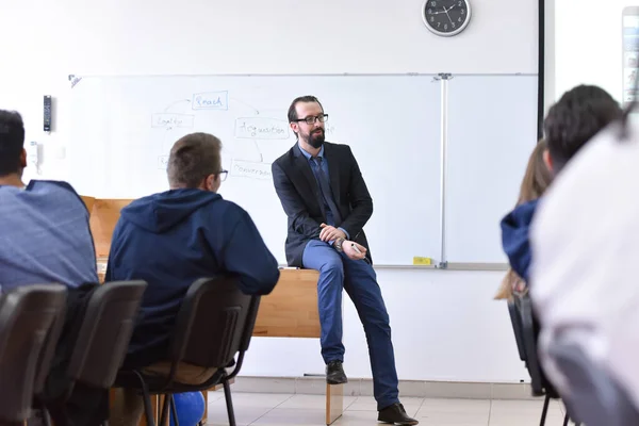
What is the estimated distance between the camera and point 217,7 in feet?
19.3

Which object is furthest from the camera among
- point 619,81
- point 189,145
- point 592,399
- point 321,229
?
point 619,81

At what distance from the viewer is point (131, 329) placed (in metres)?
2.43

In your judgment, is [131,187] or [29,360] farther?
[131,187]

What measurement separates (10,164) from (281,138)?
3292mm

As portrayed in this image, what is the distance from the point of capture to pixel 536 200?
2.29 metres

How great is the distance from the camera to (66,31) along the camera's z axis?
5992mm

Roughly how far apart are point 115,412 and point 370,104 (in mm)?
3164

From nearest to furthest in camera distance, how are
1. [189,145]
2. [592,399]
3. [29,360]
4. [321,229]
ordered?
[592,399], [29,360], [189,145], [321,229]

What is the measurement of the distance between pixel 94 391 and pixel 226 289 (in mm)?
488

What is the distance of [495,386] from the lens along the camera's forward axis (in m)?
5.47

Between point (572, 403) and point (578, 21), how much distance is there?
4.74 meters

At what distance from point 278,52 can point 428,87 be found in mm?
1017

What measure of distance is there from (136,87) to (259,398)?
2208mm

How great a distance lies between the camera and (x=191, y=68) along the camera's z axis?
5.88 m

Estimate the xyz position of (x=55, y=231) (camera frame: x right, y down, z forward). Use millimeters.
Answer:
(-734, 52, 2449)

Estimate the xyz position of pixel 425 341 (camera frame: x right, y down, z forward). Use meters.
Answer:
(0.67, 0.81, 5.57)

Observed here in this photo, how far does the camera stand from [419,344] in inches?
219

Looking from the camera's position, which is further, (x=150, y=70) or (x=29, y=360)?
(x=150, y=70)

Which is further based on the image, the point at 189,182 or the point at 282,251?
the point at 282,251

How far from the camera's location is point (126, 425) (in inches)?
114

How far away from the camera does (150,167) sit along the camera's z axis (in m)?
5.88

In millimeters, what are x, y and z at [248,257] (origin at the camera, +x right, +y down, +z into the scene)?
(-221, 138, 2744)
